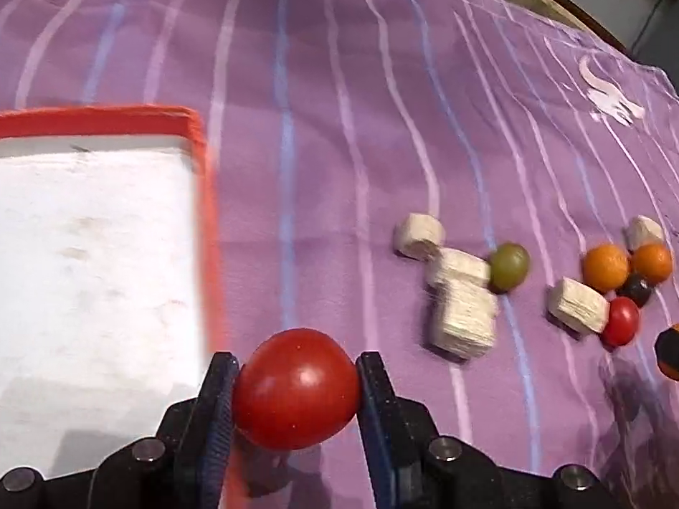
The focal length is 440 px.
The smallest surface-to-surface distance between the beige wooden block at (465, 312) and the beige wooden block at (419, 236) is 0.03 meters.
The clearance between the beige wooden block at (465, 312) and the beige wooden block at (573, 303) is 0.06 meters.
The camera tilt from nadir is 33°.
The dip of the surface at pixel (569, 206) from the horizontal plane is 0°.
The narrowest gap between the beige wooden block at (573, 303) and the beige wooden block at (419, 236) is 0.08 meters.
